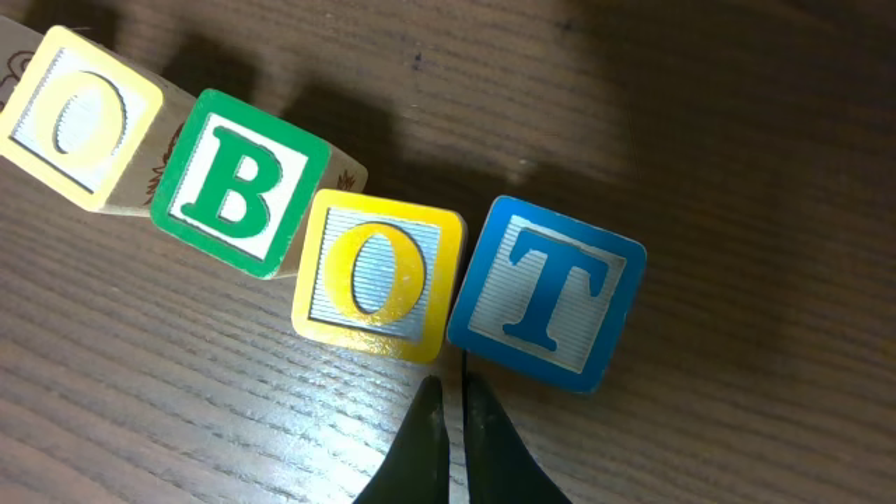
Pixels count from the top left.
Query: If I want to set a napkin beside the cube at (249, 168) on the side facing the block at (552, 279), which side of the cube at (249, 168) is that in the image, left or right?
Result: Right.
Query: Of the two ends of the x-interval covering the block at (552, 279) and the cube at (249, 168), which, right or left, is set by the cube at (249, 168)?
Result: Left.
